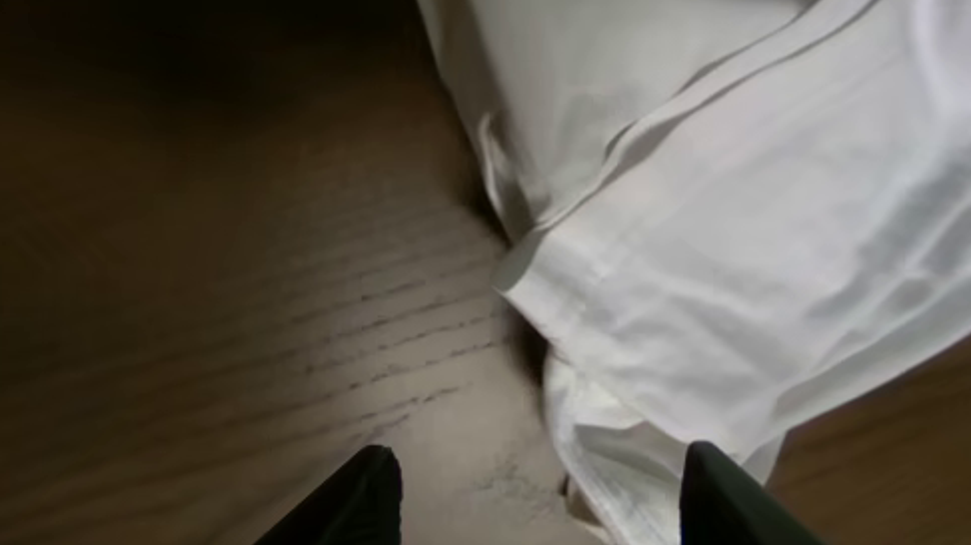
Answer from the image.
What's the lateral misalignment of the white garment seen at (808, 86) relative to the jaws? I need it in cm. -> right 6.7 cm
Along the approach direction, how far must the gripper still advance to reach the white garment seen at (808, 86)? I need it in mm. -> 84 mm
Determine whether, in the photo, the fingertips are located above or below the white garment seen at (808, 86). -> below
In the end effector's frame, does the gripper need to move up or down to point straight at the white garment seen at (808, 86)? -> up
